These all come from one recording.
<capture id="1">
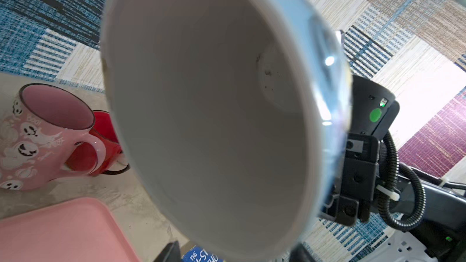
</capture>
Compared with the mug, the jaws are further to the right in the image.
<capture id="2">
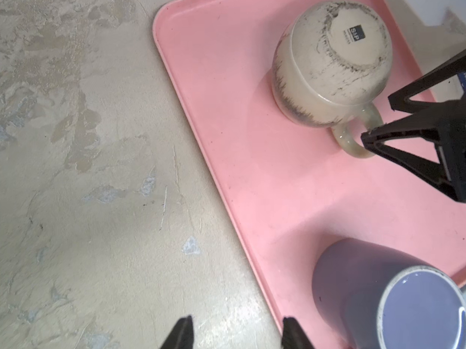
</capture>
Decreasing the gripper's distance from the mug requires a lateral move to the right.
